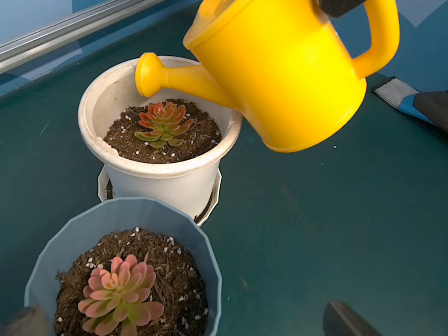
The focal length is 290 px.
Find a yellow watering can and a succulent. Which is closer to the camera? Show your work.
Yellow watering can: pixel (277, 69), depth ~ 19.4 cm
Succulent: pixel (117, 290), depth ~ 22.2 cm
Depths: 19.4 < 22.2
Closer to the camera: yellow watering can
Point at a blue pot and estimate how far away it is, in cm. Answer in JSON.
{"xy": [120, 213], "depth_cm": 25.4}
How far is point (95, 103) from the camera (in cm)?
30.0
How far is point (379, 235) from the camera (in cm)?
36.5
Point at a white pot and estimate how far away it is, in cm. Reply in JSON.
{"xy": [180, 183], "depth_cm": 26.8}
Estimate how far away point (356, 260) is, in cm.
34.5
